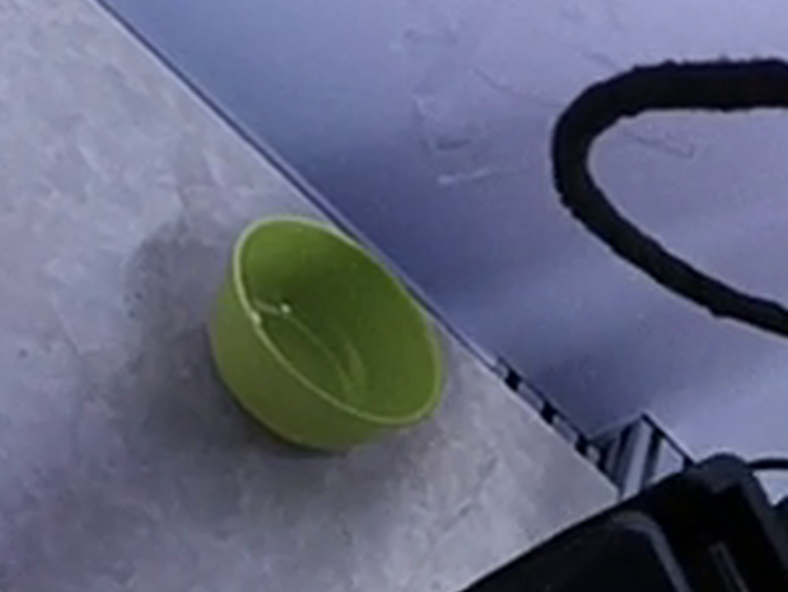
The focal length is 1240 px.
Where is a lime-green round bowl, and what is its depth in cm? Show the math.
Location: (316, 288)
Edges: (234, 257), (402, 425)
Size in the image = √((402 − 234)² + (425 − 257)²) = 238 px
Physical size ≈ 10.6 cm
Distance from the camera = focal length × physical size / size in the image = 1240 × 10.6 / 238 = 55.2 cm
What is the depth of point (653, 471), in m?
0.76
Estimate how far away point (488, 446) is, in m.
0.65
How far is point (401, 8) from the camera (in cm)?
71.5
